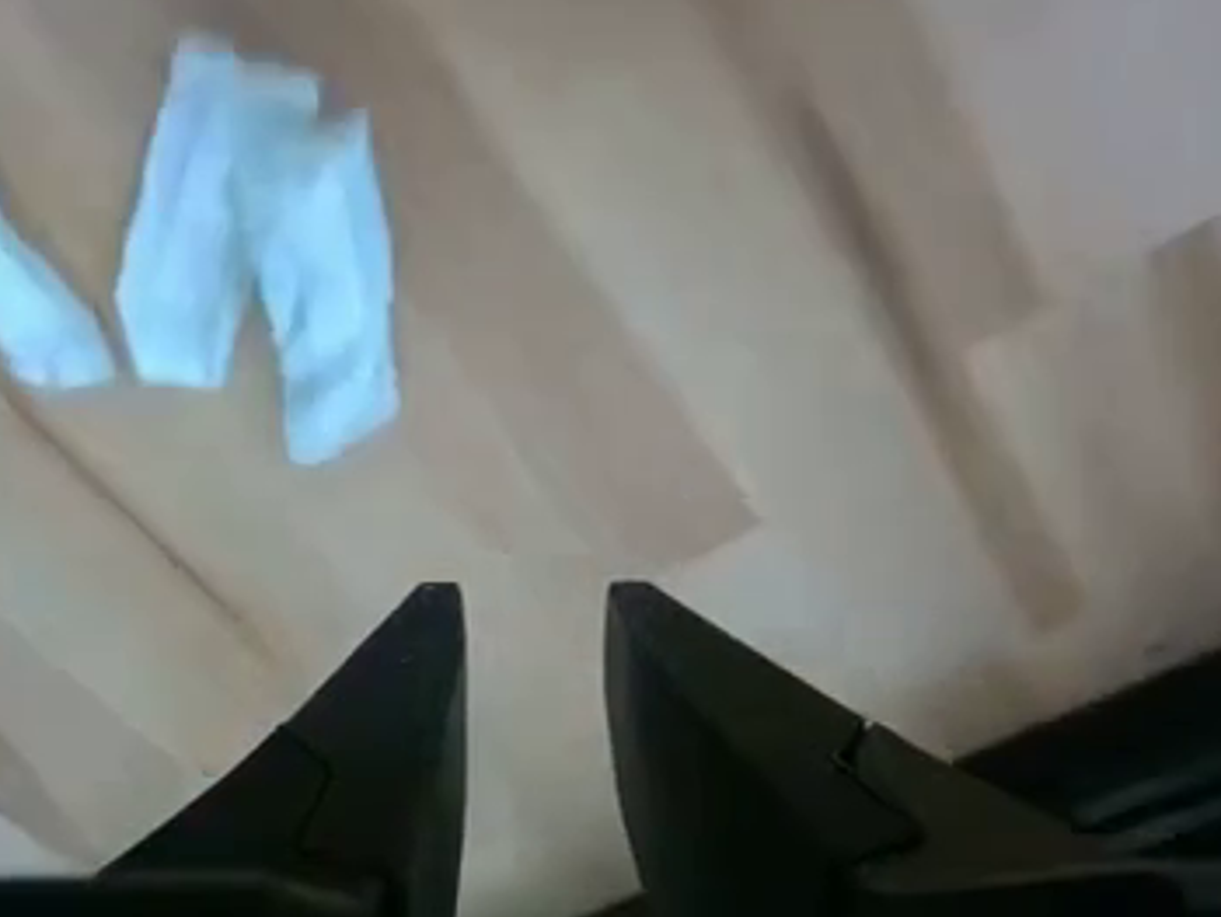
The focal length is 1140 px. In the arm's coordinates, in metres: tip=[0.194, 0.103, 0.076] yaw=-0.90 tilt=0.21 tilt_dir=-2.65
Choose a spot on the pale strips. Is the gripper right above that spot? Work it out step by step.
Pale strips: pixel (151, 249)
Going straight down, the gripper lands at: (542, 276)
Gap right in the image ≈ -0.060 m
Gap up in the image ≈ 0.006 m
Image right, in the arm's axes = (cos(yaw), sin(yaw)) = (cos(-0.90), sin(-0.90)) = (0.622, -0.783)
Image up, in the arm's axes = (-sin(yaw), cos(yaw)) = (0.783, 0.622)
Move = gap right * image right + gap up * image up = -0.060 * (0.622, -0.783) + 0.006 * (0.783, 0.622) = (-0.033, 0.051) m
Target = tip + move = (0.194, 0.103) + (-0.033, 0.051) = (0.161, 0.154) m
Distance to move = sqrt((-0.033)^2 + 0.051^2) = 0.061 m
Lined up (within 0.02 m)? 0.061 >= 0.02, so no
